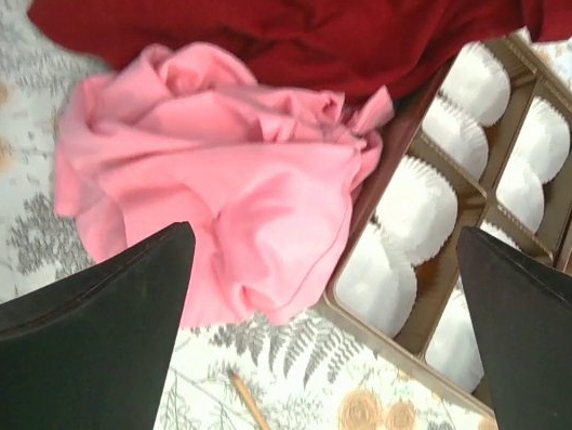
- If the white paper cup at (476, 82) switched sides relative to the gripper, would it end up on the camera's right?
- no
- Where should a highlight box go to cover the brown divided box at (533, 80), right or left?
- right
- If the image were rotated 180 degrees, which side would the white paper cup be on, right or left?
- left
